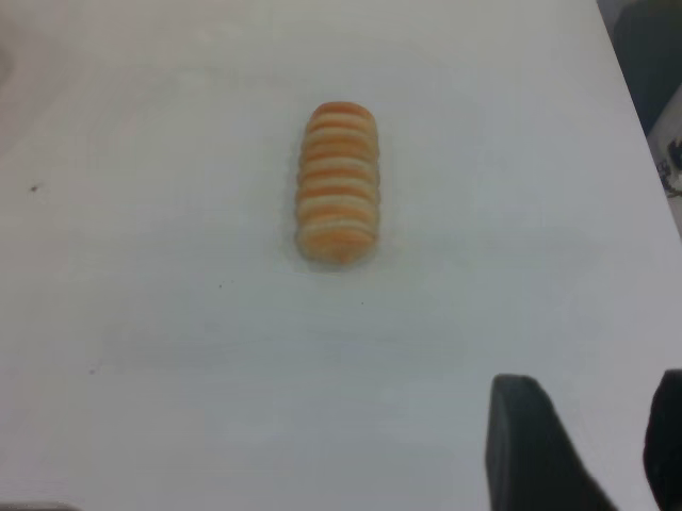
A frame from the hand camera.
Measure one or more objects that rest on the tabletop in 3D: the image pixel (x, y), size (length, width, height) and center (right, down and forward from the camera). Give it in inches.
- brown bread roll: [338, 195]; [5.3, 2.3, 1.6]; [-0.1, -2.1, 19.7] in

